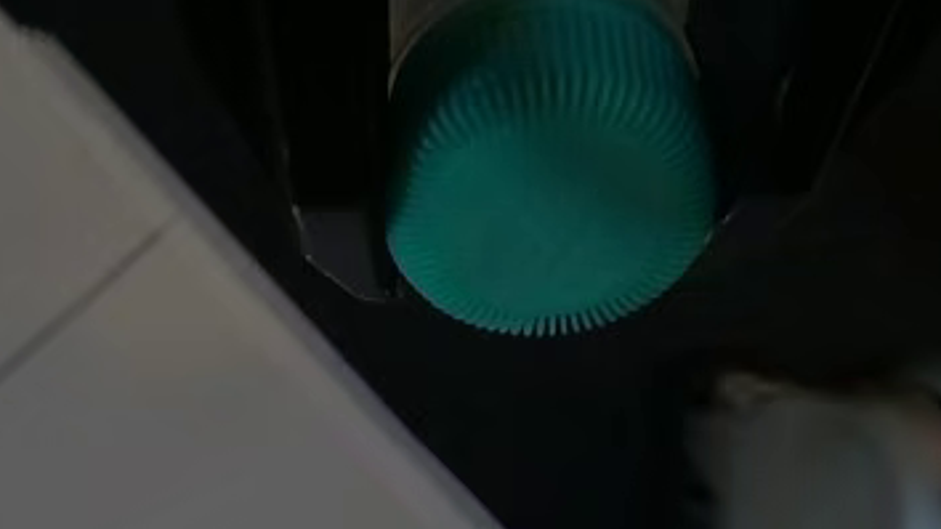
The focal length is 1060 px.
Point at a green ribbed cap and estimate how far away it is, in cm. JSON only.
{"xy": [548, 198], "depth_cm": 8.3}
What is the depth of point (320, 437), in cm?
60.6
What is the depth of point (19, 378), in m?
0.641
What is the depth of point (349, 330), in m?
0.606
